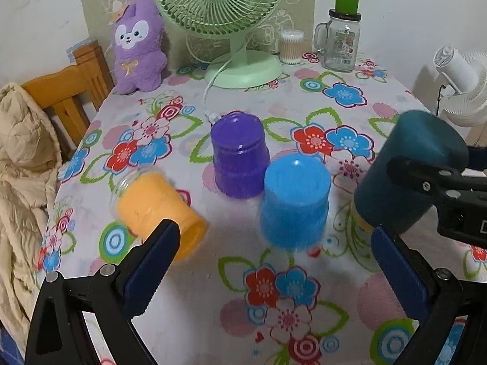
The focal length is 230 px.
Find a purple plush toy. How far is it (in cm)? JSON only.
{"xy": [141, 60], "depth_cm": 40.6}
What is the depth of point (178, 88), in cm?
45.2
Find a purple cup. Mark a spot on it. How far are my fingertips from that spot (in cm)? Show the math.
Where the fingertips would meet: at (273, 215), depth: about 13.1 cm
Purple cup: at (241, 153), depth: about 21.0 cm
Forward = object depth - fingertip depth = 21.0 - 13.1 = 7.9 cm
Right of the fingertips: about -3.0 cm
Down from the fingertips: about -3.6 cm
Straight-line distance = sqrt(forward^2 + right^2 + down^2) = sqrt(7.9^2 + (-3.0)^2 + (-3.6)^2) = 9.2 cm
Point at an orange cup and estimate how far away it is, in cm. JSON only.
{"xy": [145, 198], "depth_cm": 18.4}
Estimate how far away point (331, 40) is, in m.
0.453
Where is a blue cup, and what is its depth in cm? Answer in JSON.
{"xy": [295, 205], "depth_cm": 16.4}
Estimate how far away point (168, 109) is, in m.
0.394
